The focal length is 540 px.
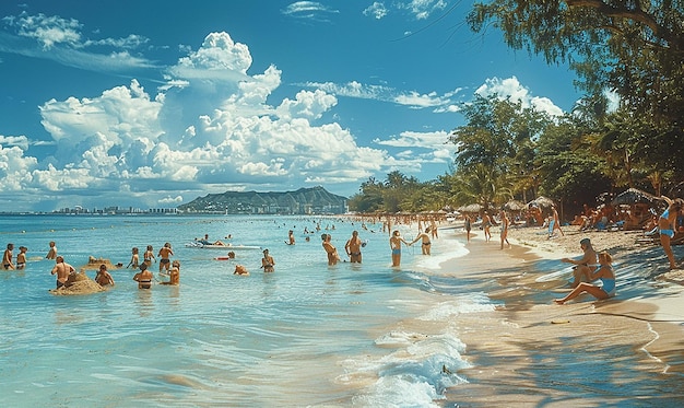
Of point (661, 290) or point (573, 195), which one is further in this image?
point (573, 195)

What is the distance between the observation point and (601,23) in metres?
10.8

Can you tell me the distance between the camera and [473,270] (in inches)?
707

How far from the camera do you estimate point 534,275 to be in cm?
1462

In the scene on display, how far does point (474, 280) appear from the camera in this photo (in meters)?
15.6

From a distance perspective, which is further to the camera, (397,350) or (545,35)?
(545,35)

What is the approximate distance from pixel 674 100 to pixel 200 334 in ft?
37.0

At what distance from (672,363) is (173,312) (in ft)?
32.8

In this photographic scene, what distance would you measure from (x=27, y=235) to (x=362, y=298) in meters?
73.0

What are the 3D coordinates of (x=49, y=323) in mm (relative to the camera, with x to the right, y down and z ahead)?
(-6146, 2504, 11367)

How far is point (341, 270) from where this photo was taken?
20.7 metres

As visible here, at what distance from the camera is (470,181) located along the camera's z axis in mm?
55031

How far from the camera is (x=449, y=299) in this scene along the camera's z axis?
41.9ft

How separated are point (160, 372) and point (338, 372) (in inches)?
97.3

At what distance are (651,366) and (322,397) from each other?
3426 millimetres

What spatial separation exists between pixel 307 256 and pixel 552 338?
22.7 m

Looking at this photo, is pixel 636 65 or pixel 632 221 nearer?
pixel 636 65

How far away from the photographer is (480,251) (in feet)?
84.1

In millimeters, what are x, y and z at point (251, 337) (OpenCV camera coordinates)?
(-1585, 2344, 9508)

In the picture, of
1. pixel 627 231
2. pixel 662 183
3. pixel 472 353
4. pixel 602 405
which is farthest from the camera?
pixel 662 183

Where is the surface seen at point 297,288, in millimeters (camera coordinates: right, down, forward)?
(-1334, 2536, 16297)

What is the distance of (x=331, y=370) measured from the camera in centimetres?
698

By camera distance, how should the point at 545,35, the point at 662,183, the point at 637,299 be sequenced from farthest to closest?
the point at 662,183 > the point at 545,35 > the point at 637,299
